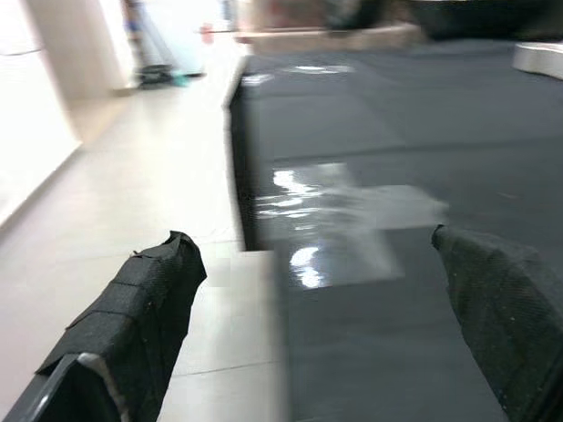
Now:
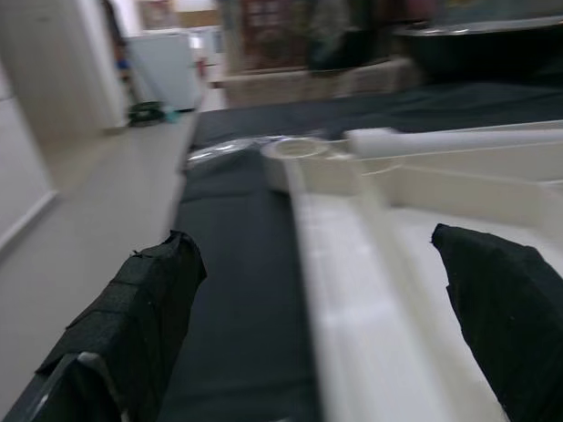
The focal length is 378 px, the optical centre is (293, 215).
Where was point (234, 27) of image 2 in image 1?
out of view
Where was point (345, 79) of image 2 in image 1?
[356, 40]
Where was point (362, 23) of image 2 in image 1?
out of view
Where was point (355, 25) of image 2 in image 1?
out of view
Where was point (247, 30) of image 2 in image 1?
out of view
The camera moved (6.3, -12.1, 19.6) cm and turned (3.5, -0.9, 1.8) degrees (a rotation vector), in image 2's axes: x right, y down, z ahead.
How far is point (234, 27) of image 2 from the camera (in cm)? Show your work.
Match in image 1: out of view, so can't triangulate
Depth ≈ 101.0 cm
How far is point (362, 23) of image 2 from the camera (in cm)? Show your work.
Match in image 1: out of view, so can't triangulate
Depth ≈ 105.2 cm
